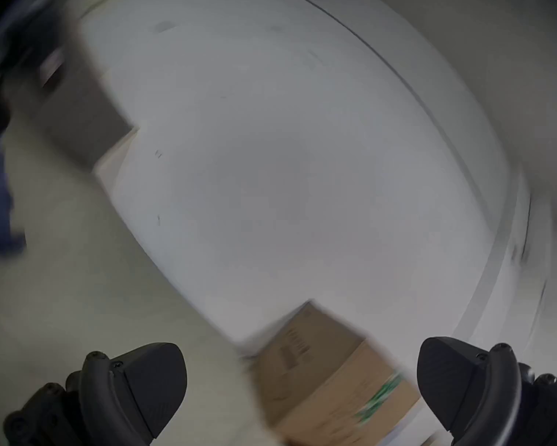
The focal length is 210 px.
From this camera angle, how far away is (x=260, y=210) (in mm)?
1181

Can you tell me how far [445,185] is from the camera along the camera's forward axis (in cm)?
151.0

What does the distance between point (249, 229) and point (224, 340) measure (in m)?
0.615

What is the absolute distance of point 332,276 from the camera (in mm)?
1202

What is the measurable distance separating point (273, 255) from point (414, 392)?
3.284 ft

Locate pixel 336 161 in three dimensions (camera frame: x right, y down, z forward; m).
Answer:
(0.371, -0.411, 1.309)

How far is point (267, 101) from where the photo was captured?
128.5 centimetres

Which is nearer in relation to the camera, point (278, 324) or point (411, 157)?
point (278, 324)

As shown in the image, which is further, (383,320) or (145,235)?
(383,320)

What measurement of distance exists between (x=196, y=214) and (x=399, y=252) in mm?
1350

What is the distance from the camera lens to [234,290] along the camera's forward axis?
3.602 ft

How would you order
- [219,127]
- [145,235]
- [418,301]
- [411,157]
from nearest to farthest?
[145,235] → [219,127] → [418,301] → [411,157]

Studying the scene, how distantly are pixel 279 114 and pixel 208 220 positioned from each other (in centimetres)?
81.9

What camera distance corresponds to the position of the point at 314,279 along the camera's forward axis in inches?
46.60

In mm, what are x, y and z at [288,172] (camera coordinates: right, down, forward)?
(54, -307, 1241)

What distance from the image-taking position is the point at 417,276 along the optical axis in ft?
4.292

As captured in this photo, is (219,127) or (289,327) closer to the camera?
(289,327)

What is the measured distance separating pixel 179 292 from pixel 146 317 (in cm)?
44.3

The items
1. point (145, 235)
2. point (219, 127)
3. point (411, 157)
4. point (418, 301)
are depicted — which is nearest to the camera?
point (145, 235)

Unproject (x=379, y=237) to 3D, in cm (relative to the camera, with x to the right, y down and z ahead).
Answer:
(67.5, 8.8, 128.9)

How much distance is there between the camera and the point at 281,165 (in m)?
1.240

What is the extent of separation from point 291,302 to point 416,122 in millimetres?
1950

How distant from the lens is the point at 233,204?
1158 mm
